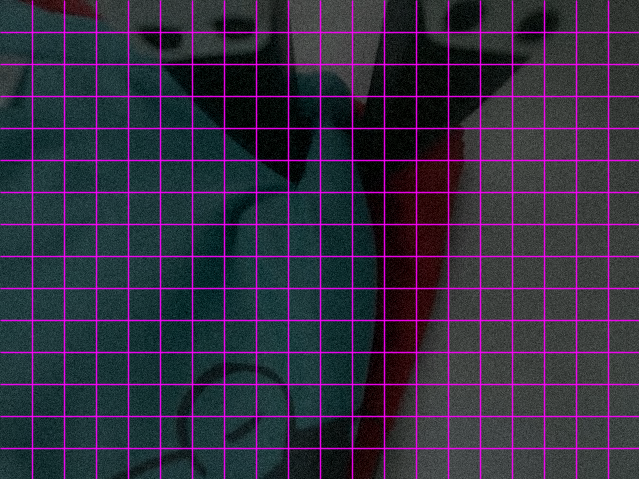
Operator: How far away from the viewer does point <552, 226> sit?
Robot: 140 millimeters.
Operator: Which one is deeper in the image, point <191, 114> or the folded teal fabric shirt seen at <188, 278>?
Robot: Point <191, 114>.
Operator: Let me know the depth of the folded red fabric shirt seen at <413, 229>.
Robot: 132 millimeters.
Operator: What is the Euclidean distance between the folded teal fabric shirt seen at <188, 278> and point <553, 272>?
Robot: 108 millimeters.
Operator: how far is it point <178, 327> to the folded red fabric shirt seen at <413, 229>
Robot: 71 millimeters.
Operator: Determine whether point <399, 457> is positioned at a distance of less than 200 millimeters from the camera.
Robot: Yes.
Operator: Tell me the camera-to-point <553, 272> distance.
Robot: 138 millimeters.
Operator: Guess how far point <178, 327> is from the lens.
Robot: 116 millimeters.
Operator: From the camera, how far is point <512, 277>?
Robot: 139 millimeters.
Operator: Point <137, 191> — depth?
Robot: 131 millimeters.
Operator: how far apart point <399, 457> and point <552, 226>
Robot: 84 millimeters.
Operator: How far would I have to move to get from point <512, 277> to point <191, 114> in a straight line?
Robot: 111 millimeters.
